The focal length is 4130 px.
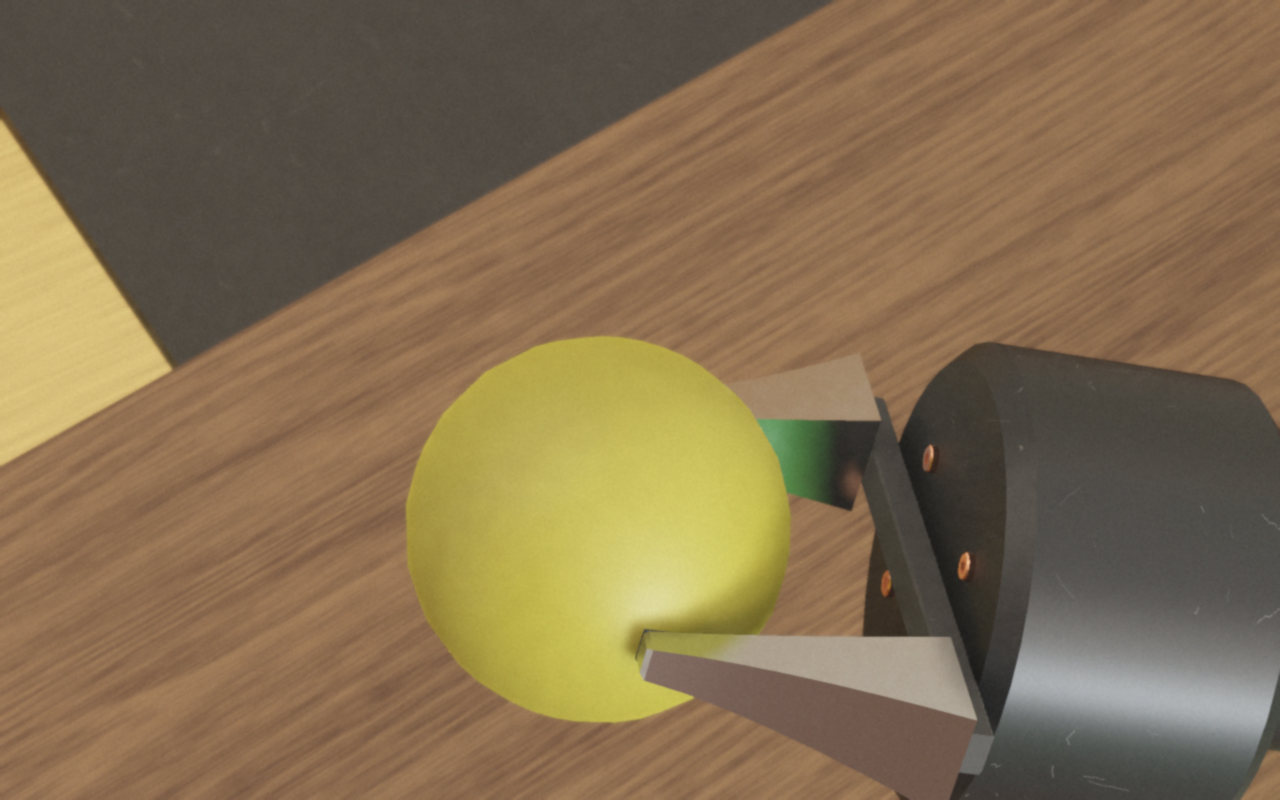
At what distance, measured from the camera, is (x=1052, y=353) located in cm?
72.7

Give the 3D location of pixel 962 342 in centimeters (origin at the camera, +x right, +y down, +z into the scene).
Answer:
(8.4, -1.5, 107.2)

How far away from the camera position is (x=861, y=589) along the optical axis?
1.026 meters

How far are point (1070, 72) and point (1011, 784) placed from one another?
452 millimetres

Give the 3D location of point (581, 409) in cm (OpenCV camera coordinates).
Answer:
(-1.0, 0.2, 68.9)

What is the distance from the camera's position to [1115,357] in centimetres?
108.1

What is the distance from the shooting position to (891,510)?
0.738 meters

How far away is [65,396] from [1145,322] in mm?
573

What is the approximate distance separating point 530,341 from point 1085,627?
0.366 metres

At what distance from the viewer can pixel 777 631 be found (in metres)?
1.014

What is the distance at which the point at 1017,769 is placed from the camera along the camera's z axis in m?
0.702

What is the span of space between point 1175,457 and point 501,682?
0.121 m

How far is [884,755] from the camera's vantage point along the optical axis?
0.683 meters

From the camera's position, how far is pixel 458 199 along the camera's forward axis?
2194 mm

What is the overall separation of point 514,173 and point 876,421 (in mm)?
1470

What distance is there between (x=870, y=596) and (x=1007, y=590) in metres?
0.074

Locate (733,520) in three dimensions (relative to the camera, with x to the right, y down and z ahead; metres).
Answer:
(0.016, 0.020, 0.691)

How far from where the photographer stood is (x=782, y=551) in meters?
0.706
